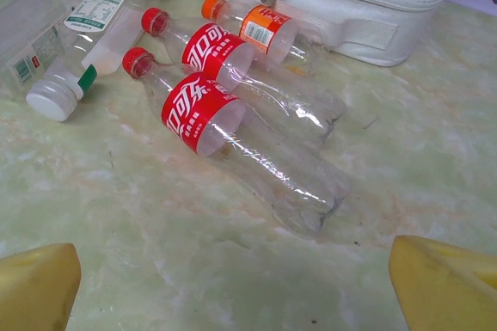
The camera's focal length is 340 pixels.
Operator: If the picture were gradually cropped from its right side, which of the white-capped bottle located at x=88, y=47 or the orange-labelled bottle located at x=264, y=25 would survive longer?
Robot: The white-capped bottle.
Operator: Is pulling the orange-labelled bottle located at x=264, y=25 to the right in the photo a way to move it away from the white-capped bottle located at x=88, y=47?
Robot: Yes.
